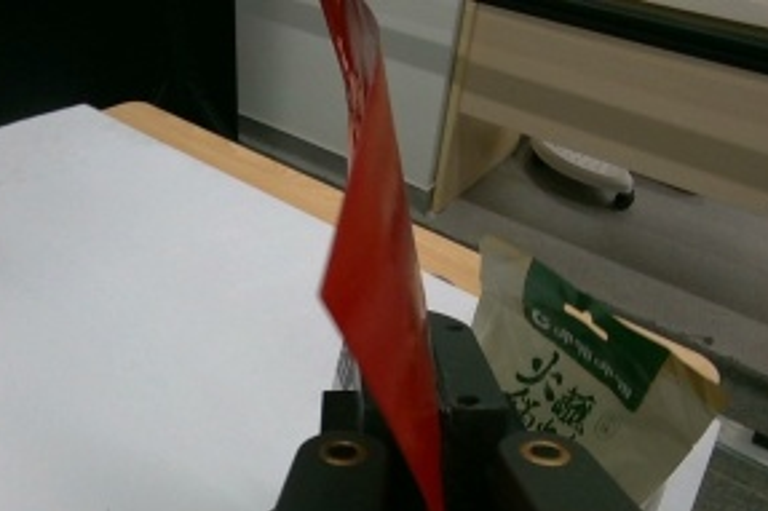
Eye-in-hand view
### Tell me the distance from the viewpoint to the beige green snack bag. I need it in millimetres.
289

